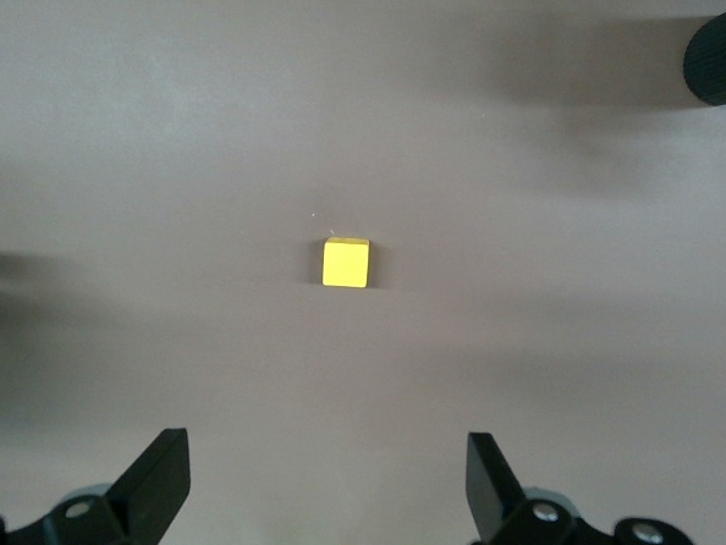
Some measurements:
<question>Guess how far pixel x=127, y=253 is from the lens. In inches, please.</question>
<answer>23.2</answer>
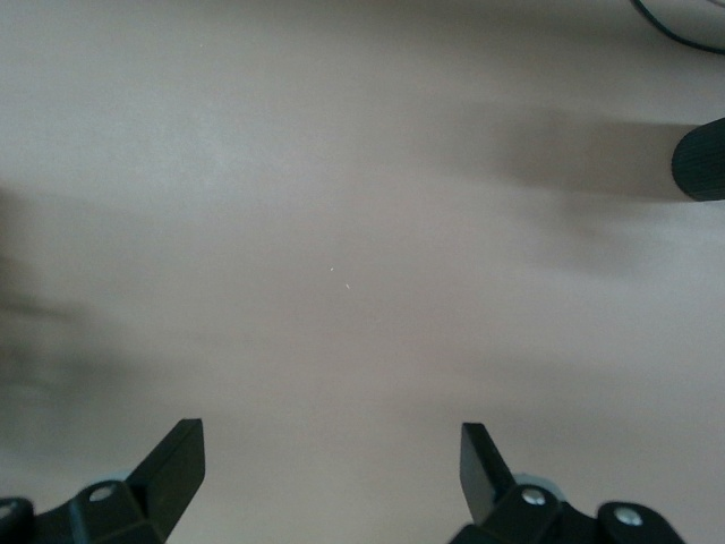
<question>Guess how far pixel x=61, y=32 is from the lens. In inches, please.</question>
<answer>21.9</answer>
